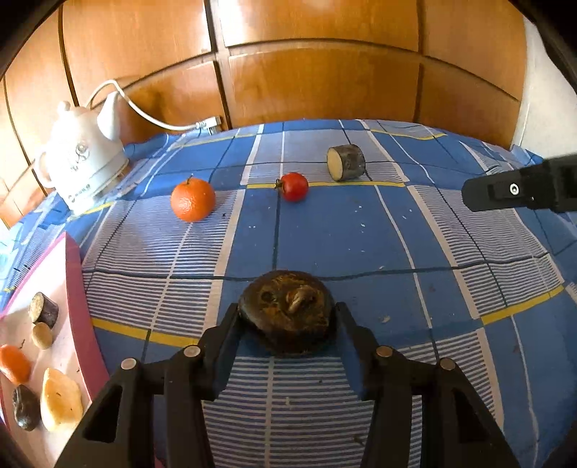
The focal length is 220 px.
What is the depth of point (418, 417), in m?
0.074
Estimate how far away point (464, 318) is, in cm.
10.5
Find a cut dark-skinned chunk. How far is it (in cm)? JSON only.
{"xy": [345, 161], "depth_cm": 19.2}
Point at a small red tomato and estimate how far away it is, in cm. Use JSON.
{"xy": [294, 186], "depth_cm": 18.2}
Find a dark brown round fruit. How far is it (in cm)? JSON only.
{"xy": [286, 310], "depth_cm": 10.1}
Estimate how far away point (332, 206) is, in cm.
18.6
